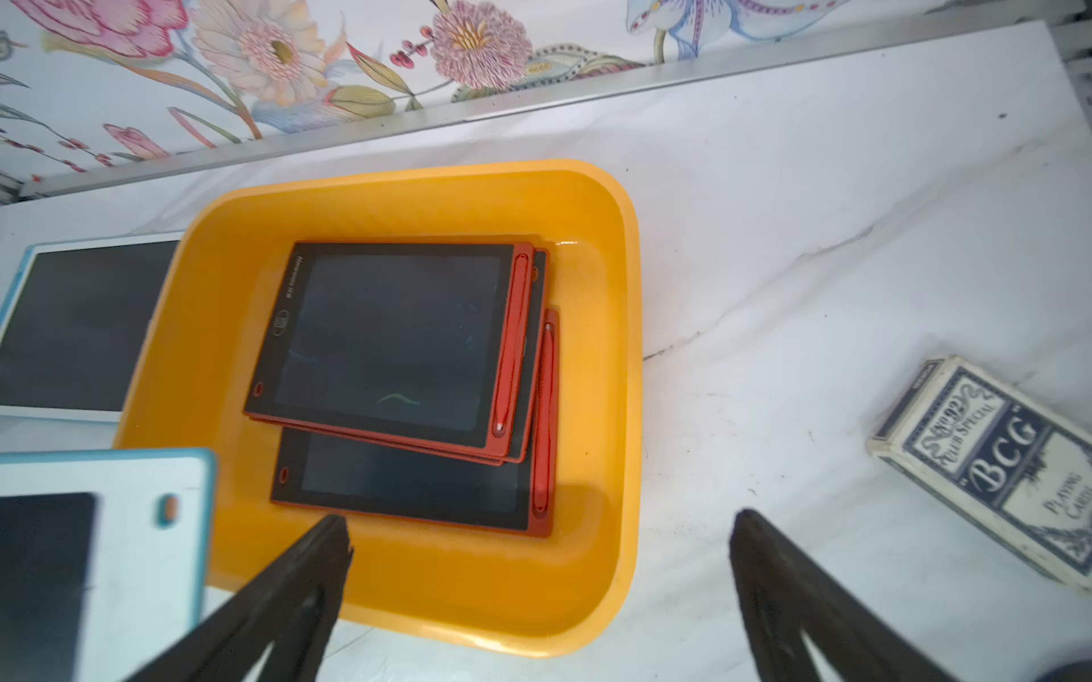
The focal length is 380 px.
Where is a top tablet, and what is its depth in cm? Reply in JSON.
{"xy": [392, 346], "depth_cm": 28.7}
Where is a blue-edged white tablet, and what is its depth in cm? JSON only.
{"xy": [81, 299], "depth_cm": 41.5}
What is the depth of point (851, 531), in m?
0.217
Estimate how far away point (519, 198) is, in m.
0.262
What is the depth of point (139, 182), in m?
0.450
